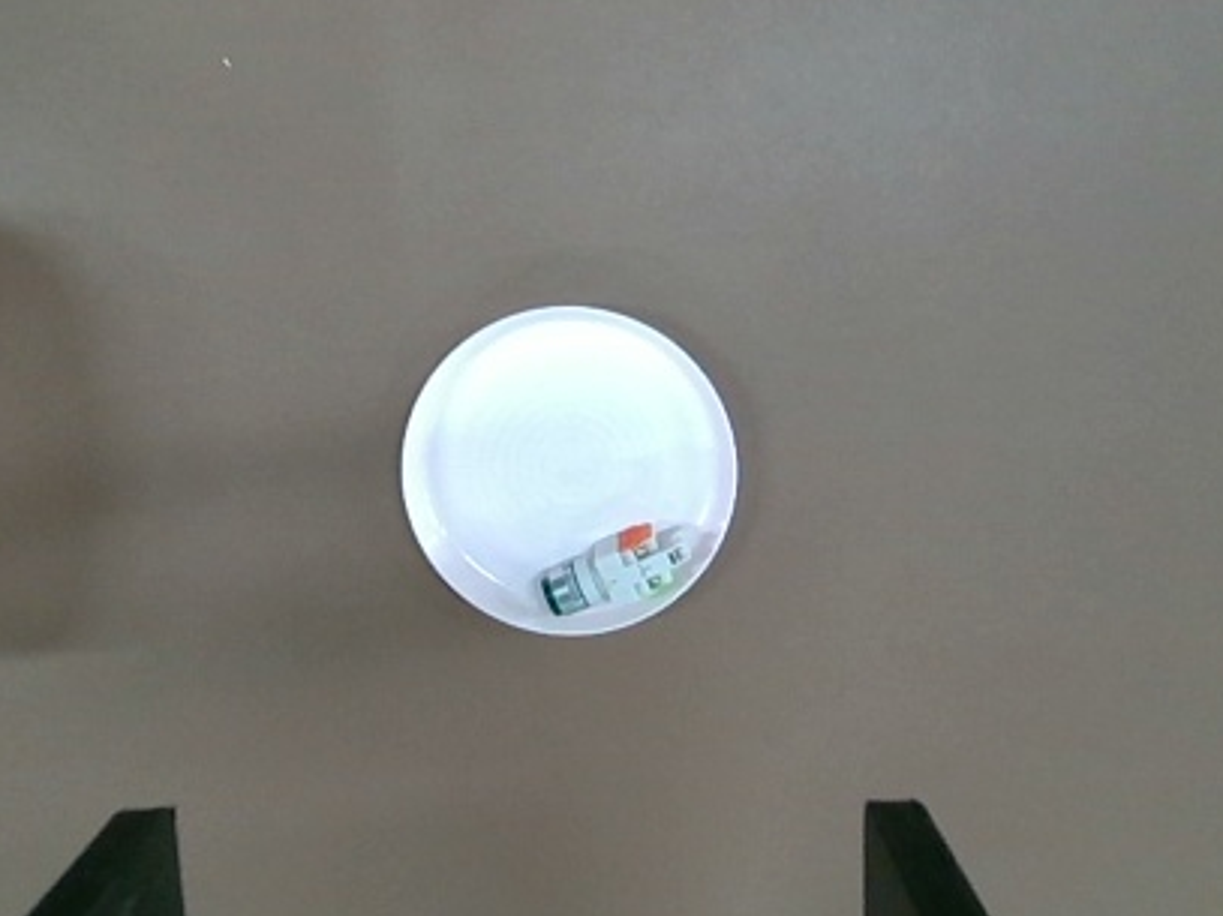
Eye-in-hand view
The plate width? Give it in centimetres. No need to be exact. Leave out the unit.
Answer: 18
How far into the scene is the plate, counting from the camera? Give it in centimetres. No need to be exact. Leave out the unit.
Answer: 65
